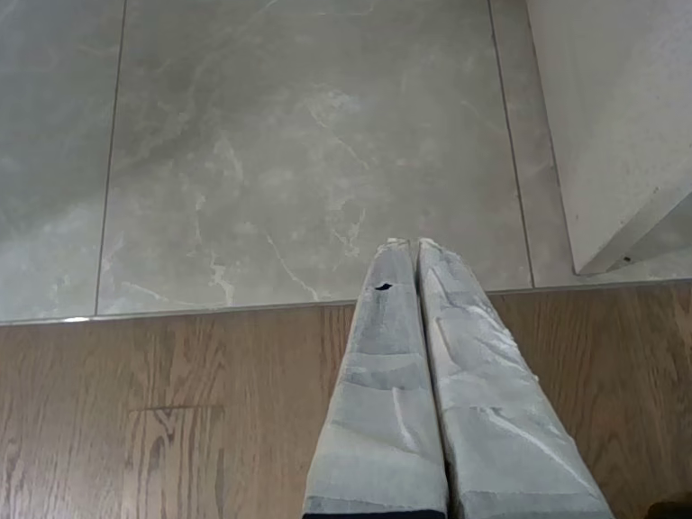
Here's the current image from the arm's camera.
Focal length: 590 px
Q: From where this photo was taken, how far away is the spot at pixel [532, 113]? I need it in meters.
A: 0.911 m
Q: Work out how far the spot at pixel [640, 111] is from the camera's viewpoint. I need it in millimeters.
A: 596 mm
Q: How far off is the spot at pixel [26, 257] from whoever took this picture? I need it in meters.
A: 0.860 m
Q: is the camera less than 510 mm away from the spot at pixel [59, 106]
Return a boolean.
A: False
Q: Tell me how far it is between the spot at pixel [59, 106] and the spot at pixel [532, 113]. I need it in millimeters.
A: 746 mm
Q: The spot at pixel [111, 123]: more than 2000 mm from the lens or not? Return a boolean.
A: False
